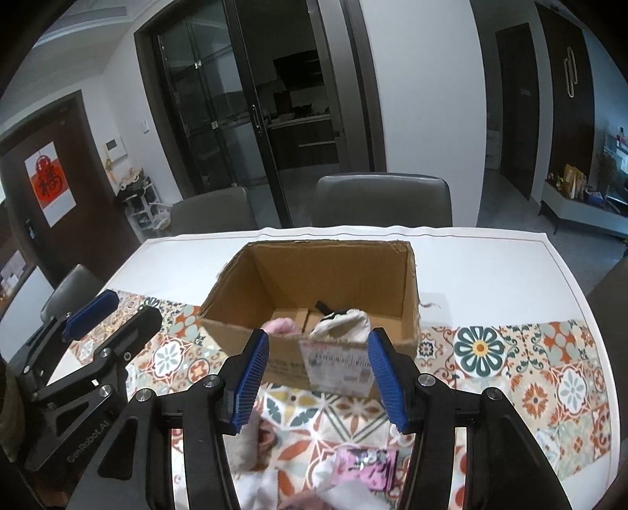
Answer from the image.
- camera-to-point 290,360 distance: 0.24 meters
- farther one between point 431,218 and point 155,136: point 155,136
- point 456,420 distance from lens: 0.06 meters
